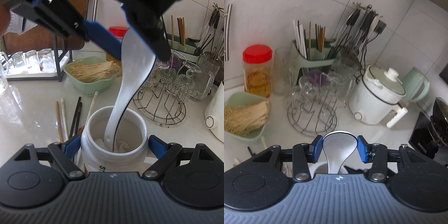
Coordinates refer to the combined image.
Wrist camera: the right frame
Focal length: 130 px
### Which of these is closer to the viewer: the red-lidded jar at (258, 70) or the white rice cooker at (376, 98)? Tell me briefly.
I'd say the red-lidded jar.

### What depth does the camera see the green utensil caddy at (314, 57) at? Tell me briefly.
Around 43.5 centimeters.

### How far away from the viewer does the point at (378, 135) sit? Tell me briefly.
Approximately 48.8 centimeters.

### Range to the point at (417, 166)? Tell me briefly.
Looks like 6.1 centimeters.

